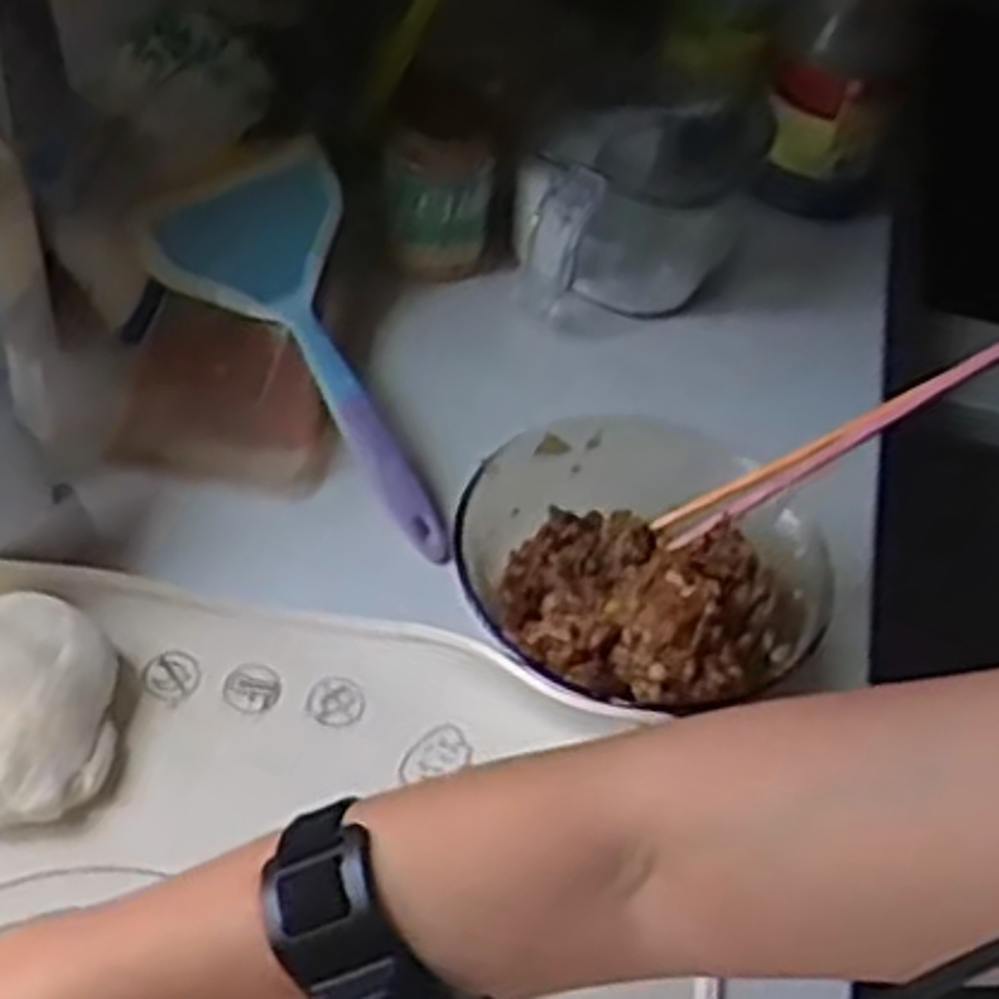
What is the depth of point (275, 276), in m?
0.752
